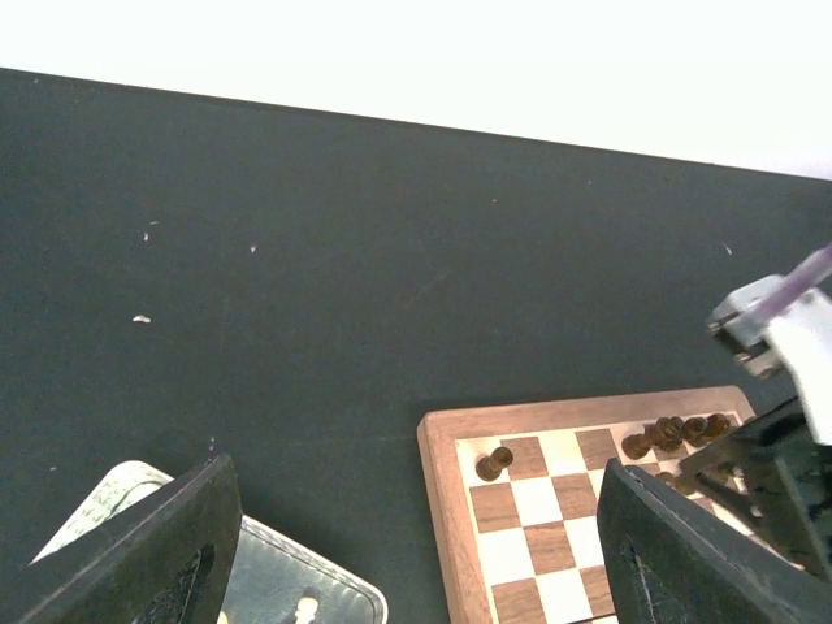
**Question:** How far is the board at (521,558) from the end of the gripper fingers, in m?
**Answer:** 0.265 m

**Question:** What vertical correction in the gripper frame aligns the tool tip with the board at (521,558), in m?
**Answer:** down: 0.207 m

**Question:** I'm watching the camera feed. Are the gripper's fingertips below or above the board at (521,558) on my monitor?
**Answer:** above

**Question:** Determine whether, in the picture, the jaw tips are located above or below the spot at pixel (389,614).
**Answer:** above

